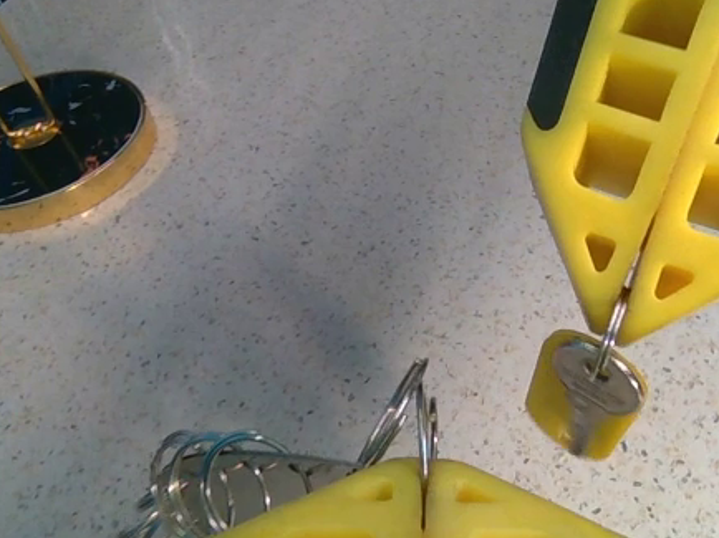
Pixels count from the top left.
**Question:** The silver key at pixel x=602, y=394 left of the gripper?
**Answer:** No

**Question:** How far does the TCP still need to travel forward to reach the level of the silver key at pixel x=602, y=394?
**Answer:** 20mm

